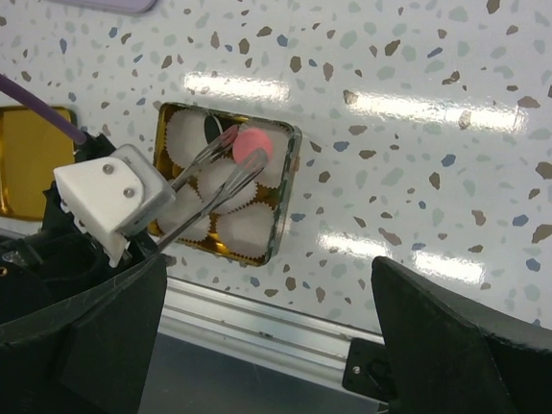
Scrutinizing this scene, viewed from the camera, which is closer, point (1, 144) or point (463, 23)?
point (463, 23)

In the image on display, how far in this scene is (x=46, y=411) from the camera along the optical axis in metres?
0.069

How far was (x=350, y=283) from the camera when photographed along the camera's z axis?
471 mm

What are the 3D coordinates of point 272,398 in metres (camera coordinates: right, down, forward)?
(-0.005, 0.266, 0.514)

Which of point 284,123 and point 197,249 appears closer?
point 284,123

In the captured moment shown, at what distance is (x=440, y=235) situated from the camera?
1.430ft

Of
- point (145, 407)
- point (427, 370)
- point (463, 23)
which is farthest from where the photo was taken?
point (145, 407)

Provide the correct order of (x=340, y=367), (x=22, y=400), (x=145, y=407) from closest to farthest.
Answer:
(x=22, y=400) → (x=340, y=367) → (x=145, y=407)

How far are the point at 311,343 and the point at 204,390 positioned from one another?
0.607 ft

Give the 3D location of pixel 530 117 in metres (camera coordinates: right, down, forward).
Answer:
(0.267, -0.094, 0.398)

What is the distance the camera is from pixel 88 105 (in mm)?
551

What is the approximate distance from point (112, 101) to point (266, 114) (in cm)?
23.2

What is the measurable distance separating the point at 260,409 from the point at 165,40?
522 millimetres

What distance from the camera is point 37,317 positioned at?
8.5 cm

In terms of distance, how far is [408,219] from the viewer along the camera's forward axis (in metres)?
0.444

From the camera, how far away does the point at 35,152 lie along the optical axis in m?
0.587

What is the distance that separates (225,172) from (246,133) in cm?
5.4

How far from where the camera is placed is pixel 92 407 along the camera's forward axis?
8.6 centimetres

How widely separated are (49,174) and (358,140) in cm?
47.2

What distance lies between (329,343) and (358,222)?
0.163 m

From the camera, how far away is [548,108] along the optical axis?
393 mm

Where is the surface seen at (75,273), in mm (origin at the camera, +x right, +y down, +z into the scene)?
(-138, 46, 255)

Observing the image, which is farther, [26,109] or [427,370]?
[26,109]
